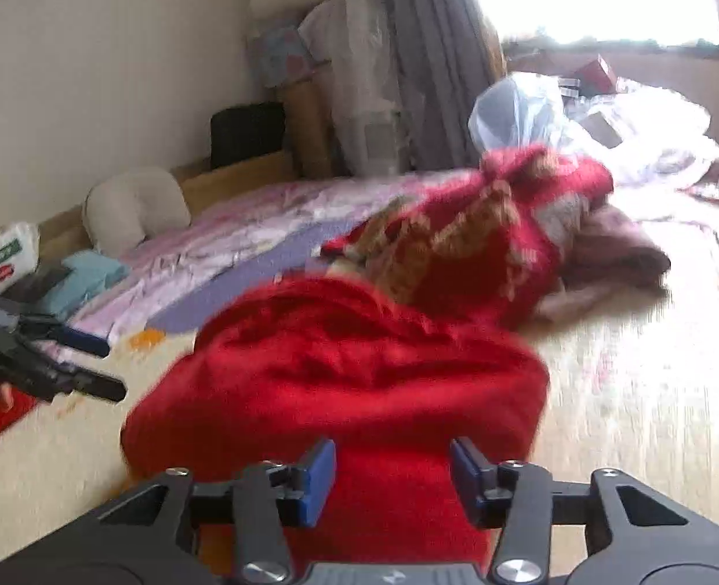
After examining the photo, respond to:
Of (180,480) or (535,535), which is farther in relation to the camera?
(180,480)

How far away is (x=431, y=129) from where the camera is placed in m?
1.690

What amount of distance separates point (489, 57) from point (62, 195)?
1.708 metres

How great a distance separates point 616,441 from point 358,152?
1648mm

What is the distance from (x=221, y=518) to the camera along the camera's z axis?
0.079 m

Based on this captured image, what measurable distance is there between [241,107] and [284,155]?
1.019 feet

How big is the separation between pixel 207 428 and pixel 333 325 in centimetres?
9.9

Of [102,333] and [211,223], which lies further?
[211,223]

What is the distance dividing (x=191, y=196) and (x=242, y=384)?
4.843ft

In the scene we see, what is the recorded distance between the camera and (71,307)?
2.880 feet

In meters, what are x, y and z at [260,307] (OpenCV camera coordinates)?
(-0.067, 0.009, 0.288)

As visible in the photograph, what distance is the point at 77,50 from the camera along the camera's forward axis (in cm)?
121.3

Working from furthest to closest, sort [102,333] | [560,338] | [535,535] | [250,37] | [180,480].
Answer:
1. [250,37]
2. [102,333]
3. [560,338]
4. [180,480]
5. [535,535]

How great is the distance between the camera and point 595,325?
35.6cm

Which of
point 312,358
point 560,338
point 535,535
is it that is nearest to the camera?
point 535,535

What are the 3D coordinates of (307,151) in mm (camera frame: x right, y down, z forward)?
(-241, -640, 1881)

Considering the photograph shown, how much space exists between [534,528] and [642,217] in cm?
73.0

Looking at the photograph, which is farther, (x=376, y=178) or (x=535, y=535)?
(x=376, y=178)

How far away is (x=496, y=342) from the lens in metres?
0.250

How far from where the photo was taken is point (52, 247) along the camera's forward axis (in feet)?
3.589

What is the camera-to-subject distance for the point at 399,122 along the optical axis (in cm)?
168.2

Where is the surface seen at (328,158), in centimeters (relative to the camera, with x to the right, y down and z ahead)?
(-14.2, -59.6, 185.5)

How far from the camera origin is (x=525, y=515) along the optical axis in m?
0.066
